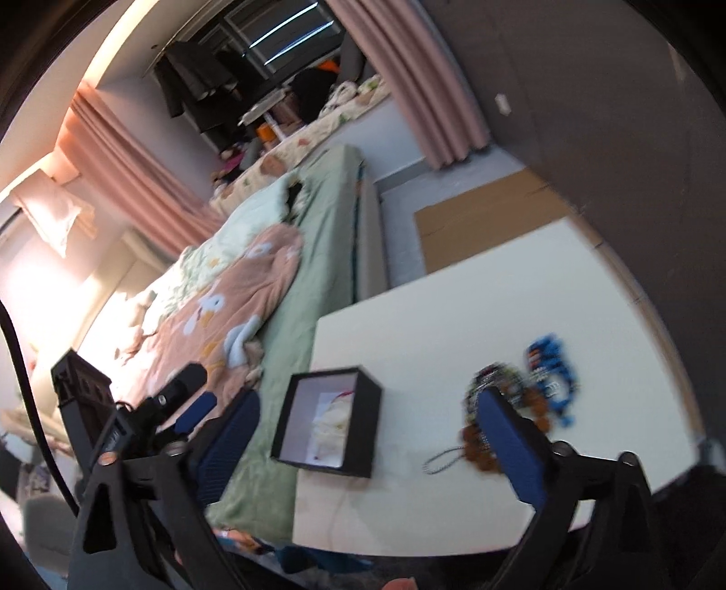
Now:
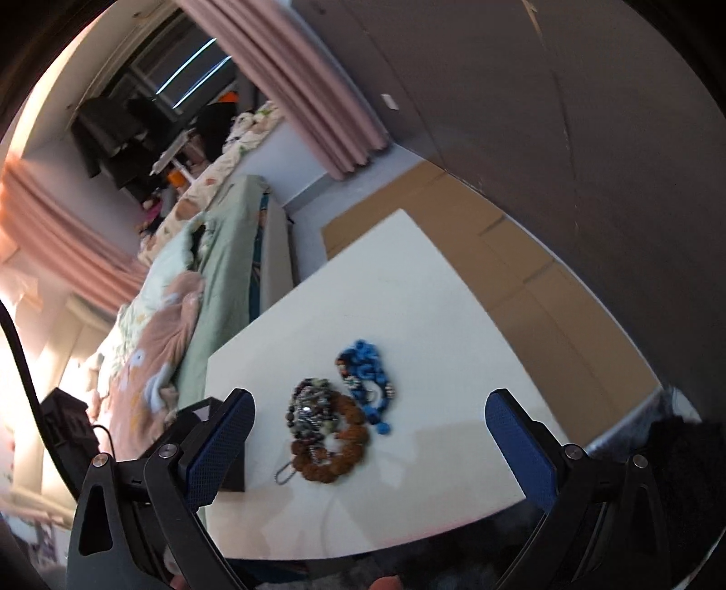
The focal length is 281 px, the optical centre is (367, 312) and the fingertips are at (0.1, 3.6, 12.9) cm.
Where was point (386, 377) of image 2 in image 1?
[572, 375]
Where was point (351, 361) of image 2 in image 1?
[543, 353]
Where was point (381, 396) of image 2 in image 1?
[567, 392]
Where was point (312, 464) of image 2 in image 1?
[486, 454]
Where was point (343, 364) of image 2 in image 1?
[538, 354]
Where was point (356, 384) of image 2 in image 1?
[544, 377]
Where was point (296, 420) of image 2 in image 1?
[475, 405]
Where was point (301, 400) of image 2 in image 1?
[486, 385]
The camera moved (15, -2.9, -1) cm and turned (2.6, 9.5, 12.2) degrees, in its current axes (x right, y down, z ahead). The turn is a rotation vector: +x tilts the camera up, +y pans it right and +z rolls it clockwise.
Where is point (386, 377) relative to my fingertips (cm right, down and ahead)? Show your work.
In image 1: (572, 375)
Lens distortion: too large to triangulate
Depth ≈ 24.5 cm
Right of the camera ≈ 1.8 cm
Down from the camera ≈ 5.8 cm
Offset = (right, down, depth) − fingertips = (1.8, 5.8, 24.5) − (0.1, 3.6, 12.9) = (1.7, 2.2, 11.6) cm
Between the fingers? no
